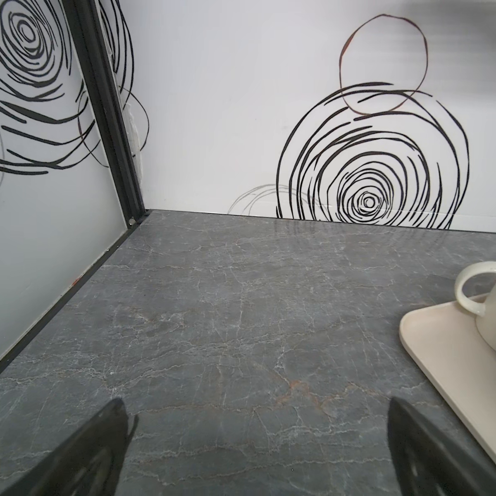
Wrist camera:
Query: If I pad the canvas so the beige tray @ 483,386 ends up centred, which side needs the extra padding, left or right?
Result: right
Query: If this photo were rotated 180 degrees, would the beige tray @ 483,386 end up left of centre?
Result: yes
